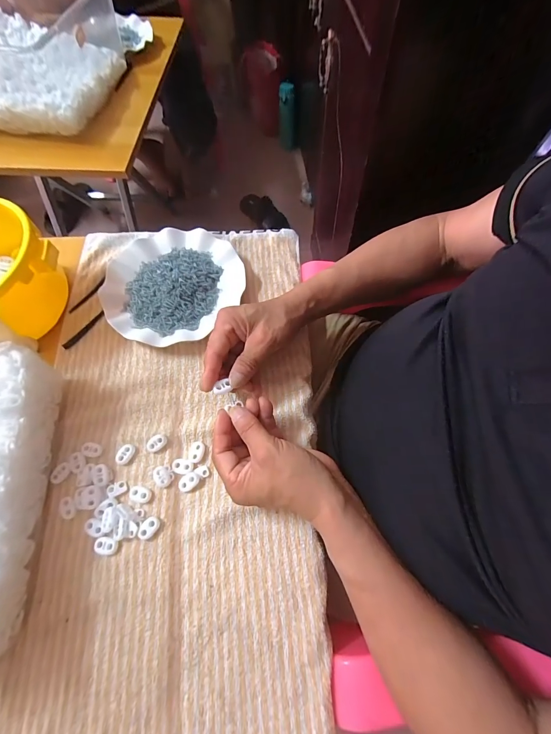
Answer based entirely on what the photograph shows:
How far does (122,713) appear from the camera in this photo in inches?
10.98

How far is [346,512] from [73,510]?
0.276 metres

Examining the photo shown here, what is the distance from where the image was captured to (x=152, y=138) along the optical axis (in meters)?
1.136

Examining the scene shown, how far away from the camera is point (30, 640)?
29.8cm

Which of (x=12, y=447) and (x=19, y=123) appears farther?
(x=19, y=123)

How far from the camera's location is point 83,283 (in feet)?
1.496

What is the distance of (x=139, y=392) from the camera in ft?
1.275

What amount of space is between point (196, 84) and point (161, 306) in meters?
1.148

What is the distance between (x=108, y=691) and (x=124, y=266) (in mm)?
446

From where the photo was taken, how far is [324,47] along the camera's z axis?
0.549 m

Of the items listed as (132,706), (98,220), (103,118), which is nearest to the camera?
(132,706)

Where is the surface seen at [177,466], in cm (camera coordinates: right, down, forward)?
(-10.3, 10.6, 34.8)

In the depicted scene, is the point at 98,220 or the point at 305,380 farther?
the point at 98,220

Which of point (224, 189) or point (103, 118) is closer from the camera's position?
point (103, 118)

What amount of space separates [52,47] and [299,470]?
35.33 inches

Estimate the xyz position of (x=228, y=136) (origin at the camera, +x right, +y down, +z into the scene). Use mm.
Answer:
(-175, -891, 1217)

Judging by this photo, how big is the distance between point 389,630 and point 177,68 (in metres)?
1.493

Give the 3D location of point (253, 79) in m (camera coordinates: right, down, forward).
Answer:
(-0.084, -1.165, 1.266)

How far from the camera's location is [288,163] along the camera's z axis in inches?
48.74

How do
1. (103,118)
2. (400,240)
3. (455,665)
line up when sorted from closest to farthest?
(455,665)
(400,240)
(103,118)

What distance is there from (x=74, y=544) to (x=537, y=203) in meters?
0.541

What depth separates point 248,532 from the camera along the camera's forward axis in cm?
32.5

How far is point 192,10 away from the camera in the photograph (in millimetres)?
1026
